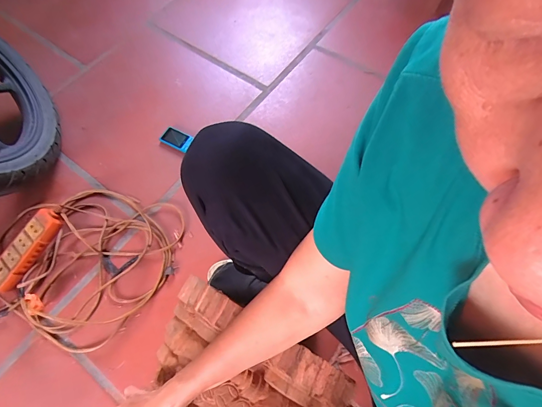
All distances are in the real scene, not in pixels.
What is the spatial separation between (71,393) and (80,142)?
1.916 ft

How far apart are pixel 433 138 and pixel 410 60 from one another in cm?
5.3

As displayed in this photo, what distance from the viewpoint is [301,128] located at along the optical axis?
35.96 inches

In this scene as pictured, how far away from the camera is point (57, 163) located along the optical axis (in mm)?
739

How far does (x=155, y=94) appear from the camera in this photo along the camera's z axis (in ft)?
2.80

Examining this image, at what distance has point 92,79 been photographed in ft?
2.81

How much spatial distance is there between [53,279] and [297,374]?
1.846 feet

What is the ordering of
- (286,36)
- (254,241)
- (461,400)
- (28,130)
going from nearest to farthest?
(461,400)
(254,241)
(28,130)
(286,36)

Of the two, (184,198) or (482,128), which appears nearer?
(482,128)

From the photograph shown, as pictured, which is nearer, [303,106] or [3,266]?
[3,266]

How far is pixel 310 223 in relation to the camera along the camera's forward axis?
14.06 inches

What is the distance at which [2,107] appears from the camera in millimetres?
758

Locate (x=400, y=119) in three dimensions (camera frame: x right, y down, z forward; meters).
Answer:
(0.084, -0.055, 0.219)

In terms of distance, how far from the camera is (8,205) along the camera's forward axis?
0.69 meters

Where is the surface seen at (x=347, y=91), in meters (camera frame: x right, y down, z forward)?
(0.220, -0.330, 0.961)

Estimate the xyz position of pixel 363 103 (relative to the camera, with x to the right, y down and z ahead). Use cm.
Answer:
(26.8, -29.6, 96.9)

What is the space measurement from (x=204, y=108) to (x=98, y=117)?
0.980 feet

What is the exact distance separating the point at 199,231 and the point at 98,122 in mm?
437

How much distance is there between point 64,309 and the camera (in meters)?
0.64

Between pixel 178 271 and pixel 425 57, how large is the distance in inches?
23.90

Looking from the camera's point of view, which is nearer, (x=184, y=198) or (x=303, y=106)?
(x=184, y=198)

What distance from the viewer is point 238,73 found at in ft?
3.21

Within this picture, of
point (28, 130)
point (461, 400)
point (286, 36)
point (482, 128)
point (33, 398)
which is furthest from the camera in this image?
point (286, 36)
